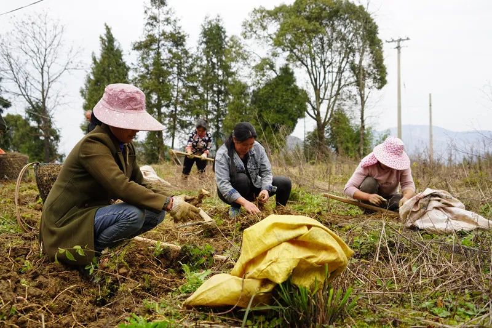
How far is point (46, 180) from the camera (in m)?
3.725
